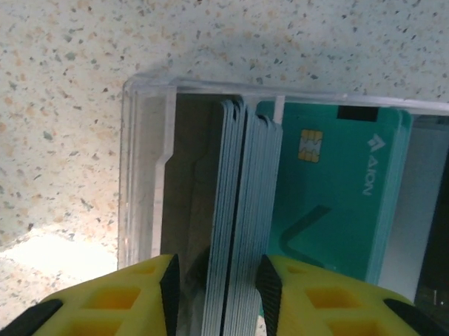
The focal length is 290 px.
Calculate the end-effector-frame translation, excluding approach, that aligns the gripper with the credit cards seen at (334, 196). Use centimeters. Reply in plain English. Move 4 cm to the right and 2 cm up.
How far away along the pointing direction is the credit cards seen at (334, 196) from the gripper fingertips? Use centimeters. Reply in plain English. 1 cm more.
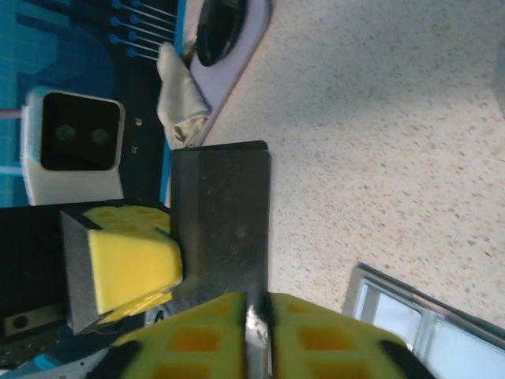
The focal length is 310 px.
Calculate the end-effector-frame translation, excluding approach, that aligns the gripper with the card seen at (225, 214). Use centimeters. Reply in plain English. Move 1 cm to the left and 2 cm up.
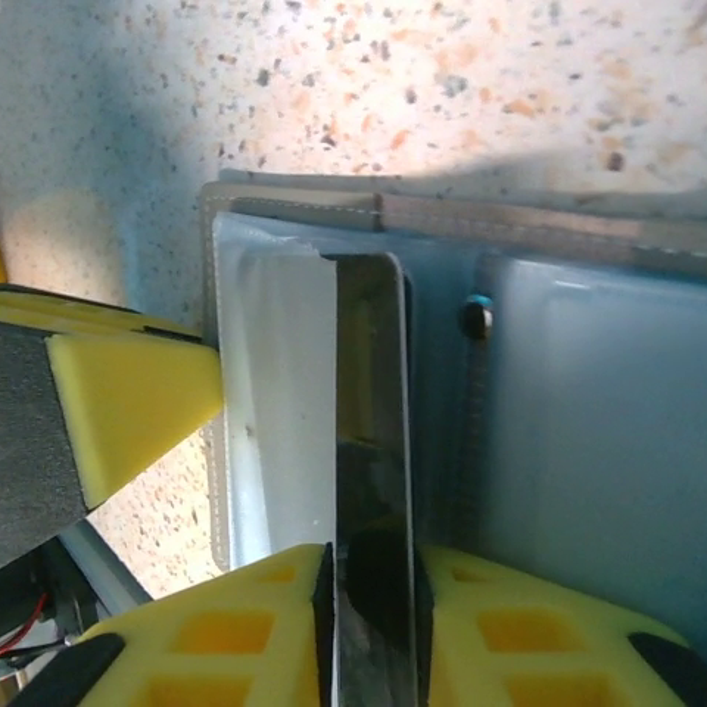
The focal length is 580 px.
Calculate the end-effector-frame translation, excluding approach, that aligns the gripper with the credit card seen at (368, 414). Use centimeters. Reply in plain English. Move 0 cm to the left and 3 cm up.
